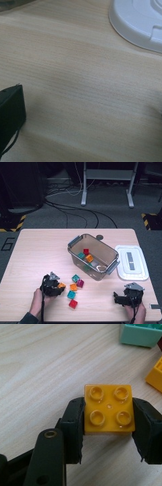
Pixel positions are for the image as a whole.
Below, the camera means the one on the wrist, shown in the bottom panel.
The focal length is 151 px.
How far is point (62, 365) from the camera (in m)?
0.13
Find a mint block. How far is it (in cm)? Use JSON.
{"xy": [141, 331], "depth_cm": 11.8}
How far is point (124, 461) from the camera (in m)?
0.10
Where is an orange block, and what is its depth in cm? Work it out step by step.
Position in the image: (108, 409)
Edges: (109, 385), (109, 432)
Size in the image = 432 − 385 = 47 px
Physical size ≈ 2.8 cm
Depth = focal length × physical size ÷ size in the image = 151 × 2.8 ÷ 47 = 9.0 cm
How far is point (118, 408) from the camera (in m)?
0.09
